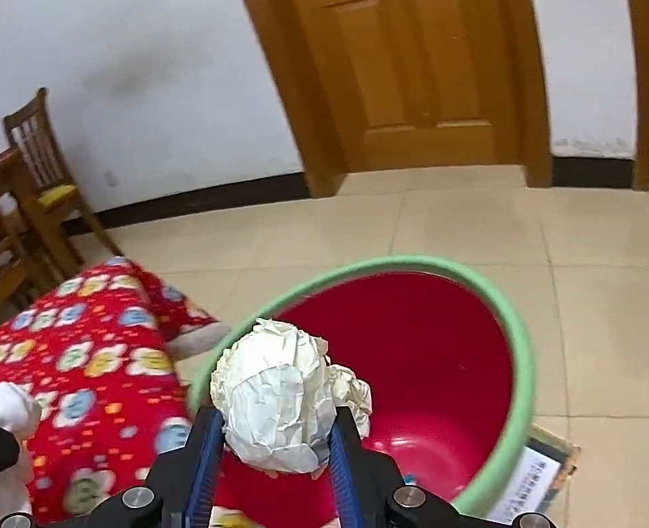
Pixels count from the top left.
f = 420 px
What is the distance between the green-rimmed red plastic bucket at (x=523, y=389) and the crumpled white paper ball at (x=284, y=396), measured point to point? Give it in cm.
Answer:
16.3 cm
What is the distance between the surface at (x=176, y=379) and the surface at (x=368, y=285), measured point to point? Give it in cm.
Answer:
17.6 cm
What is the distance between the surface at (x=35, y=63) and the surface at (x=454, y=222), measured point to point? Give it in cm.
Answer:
217.6 cm
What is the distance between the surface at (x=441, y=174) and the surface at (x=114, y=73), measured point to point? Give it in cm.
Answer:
152.1 cm
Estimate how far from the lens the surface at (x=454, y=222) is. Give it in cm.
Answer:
135.7 cm
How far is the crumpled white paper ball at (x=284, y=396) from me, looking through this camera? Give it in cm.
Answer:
11.2 cm
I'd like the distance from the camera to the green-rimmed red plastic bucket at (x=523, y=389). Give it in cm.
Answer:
21.1 cm
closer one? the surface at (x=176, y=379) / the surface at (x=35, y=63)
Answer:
the surface at (x=176, y=379)
